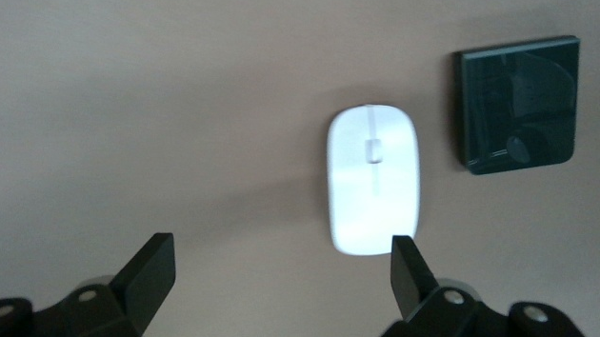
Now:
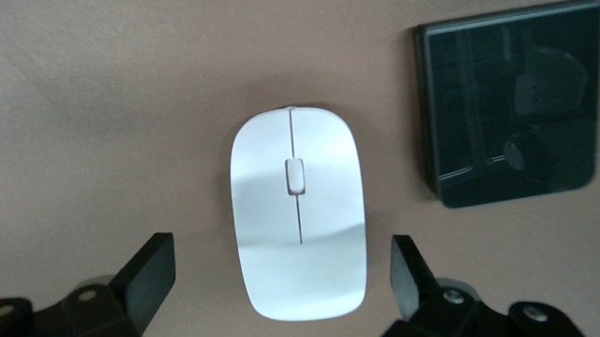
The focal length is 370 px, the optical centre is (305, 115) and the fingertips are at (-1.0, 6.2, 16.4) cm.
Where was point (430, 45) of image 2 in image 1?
[466, 66]
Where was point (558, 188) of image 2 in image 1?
[550, 162]
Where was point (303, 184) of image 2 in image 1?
[380, 156]
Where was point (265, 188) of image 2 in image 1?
[353, 158]
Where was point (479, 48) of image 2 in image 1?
[498, 67]
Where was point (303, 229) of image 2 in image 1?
[378, 186]
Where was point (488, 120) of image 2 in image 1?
[499, 116]
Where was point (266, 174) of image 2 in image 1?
[354, 149]
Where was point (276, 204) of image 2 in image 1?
[361, 169]
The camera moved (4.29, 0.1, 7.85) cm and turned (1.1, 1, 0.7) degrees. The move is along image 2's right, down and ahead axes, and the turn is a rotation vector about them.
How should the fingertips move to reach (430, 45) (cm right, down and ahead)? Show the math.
Same point in image 1: (466, 66)
Lens distortion: small
With the camera's turn undone = (466, 66) rotated by (-1.1, -1, -0.7) degrees = (457, 72)
Parallax in x = 457 - 430 = 27 px
Pixels from centre = 457 - 305 = 152 px
Depth = (focal length * move right - pixels from centre * move ahead) / parallax = (370 * 4.29 - 152 * 7.85) / 27 = (1587.3 - 1193.2) / 27 = 394.1 / 27 = 14.6 cm
Right of the camera = (x - centre x) * depth / focal length = (430 - 305) * 14.6 / 370 = 4.9 cm
Down from the camera = (y - centre y) * depth / focal length = (45 - 115) * 14.6 / 370 = -2.8 cm
From the fingertips = (right, down, depth) - fingertips = (4.9, -2.8, 14.6) - (-1.0, 6.2, 16.4) = (5.9, -9.0, -1.8) cm
Between the fingers? no
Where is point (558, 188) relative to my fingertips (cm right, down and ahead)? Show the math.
Same point in image 1: (550, 162)
Lens distortion: small
With the camera's turn undone = (550, 162) rotated by (-1.1, -1, -0.7) degrees = (542, 166)
Parallax in y = 166 - 188 = -22 px
Pixels from centre = 166 - 115 = 51 px
Depth = (focal length * move down - pixels from centre * move ahead) / parallax = (370 * 0.1 - 51 * 7.85) / (-22) = (37 - 400.35) / (-22) = -363.35 / (-22) = 16.5 cm
Right of the camera = (x - centre x) * depth / focal length = (558 - 305) * 16.5 / 370 = 11.3 cm
Down from the camera = (y - centre y) * depth / focal length = (188 - 115) * 16.5 / 370 = 3.3 cm
From the fingertips = (right, down, depth) - fingertips = (11.3, 3.3, 16.5) - (-1.0, 6.2, 16.4) = (12.3, -2.9, 0.1) cm
Between the fingers? no
